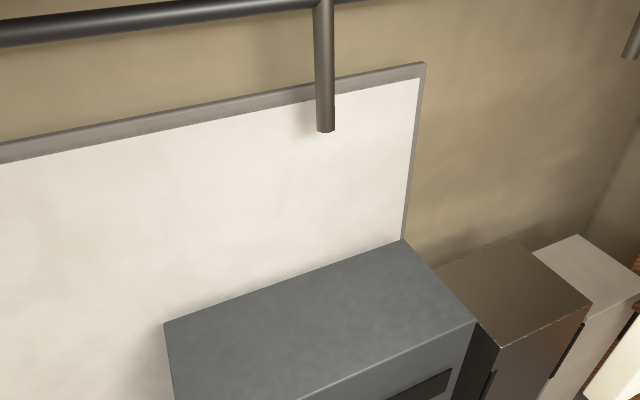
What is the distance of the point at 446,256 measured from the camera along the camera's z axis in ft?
9.296

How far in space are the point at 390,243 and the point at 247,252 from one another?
0.720 meters

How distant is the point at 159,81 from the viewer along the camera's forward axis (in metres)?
1.417

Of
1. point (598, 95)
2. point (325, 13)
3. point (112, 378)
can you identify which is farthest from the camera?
point (598, 95)

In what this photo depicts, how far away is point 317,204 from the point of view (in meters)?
1.812

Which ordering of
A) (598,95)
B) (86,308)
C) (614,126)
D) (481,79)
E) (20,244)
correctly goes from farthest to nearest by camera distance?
(614,126), (598,95), (481,79), (86,308), (20,244)

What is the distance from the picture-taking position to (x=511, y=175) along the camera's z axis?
2.619 meters

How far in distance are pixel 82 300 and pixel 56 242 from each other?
0.992ft

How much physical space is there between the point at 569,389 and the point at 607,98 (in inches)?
82.64

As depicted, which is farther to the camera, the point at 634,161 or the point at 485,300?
the point at 634,161

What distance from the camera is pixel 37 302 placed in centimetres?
150.0

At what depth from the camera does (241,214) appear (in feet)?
5.468

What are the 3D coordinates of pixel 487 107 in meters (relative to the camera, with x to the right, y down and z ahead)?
(0.908, -0.501, 2.176)

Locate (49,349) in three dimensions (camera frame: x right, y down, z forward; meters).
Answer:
(-1.105, 0.611, 1.640)

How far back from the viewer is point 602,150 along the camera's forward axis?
2918 mm

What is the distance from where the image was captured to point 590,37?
2.209m

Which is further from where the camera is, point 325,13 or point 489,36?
point 489,36

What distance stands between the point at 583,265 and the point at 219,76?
2453 millimetres

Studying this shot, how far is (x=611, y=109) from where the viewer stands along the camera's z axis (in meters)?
2.677

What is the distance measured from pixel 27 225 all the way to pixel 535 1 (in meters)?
2.319

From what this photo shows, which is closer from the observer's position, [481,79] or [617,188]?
[481,79]

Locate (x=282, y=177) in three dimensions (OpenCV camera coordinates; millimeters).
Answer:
(-154, -92, 1650)

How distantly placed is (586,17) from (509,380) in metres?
1.983
